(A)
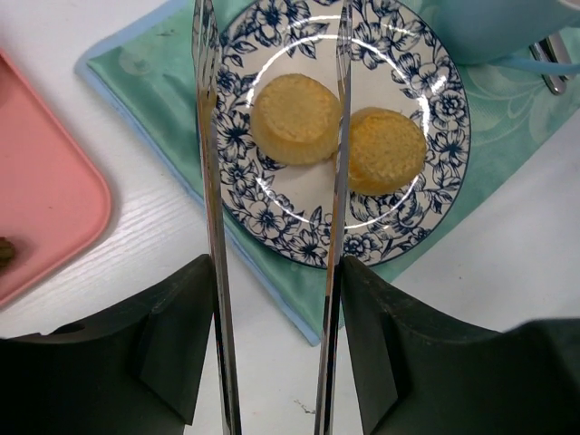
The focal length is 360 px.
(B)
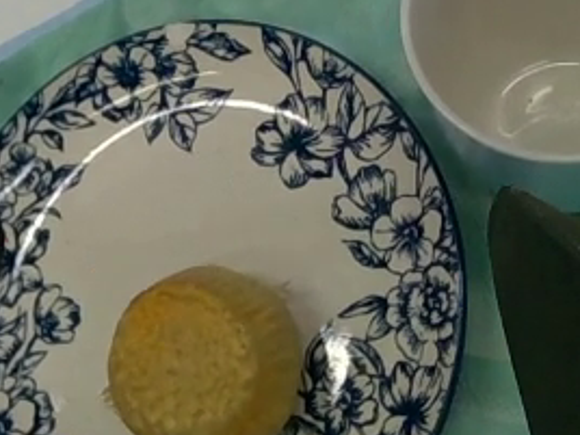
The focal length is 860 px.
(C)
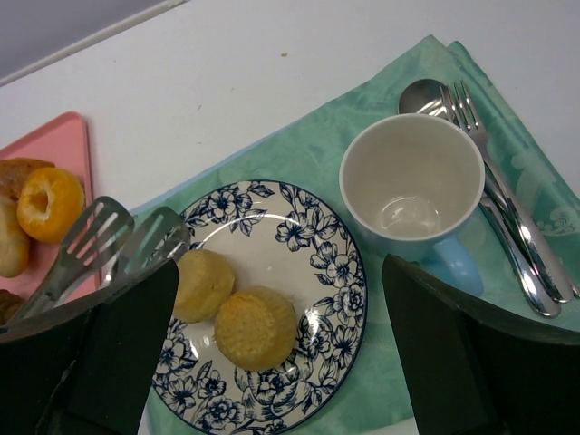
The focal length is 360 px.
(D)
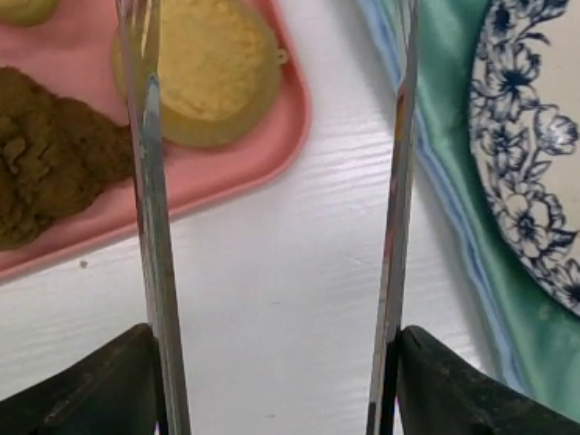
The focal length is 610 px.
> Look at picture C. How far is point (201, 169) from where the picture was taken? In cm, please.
I'd estimate 39.2cm.
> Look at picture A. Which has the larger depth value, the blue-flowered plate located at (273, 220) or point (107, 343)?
The blue-flowered plate located at (273, 220), by depth.
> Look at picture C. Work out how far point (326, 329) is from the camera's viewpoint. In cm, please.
28.5cm from the camera.
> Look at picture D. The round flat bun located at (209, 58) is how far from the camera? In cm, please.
Somewhere near 23.4cm.
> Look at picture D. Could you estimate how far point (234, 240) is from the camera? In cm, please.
Somewhere near 27.0cm.
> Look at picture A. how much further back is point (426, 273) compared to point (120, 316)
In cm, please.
Point (426, 273) is 22.1cm farther back.
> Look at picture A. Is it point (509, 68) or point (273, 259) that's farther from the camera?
Point (509, 68) is more distant.
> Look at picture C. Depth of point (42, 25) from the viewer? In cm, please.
Roughly 54.7cm from the viewpoint.
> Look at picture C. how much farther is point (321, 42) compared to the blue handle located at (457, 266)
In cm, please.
Something like 20.0cm.
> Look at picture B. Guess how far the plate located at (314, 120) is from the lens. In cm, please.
It's 32.3cm away.
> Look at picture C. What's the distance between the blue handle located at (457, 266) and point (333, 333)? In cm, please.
Straight line: 12.0cm.
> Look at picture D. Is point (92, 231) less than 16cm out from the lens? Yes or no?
no
